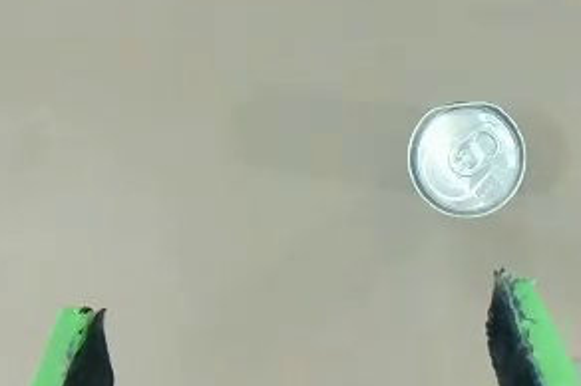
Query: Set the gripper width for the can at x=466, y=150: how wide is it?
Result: 2.0 in
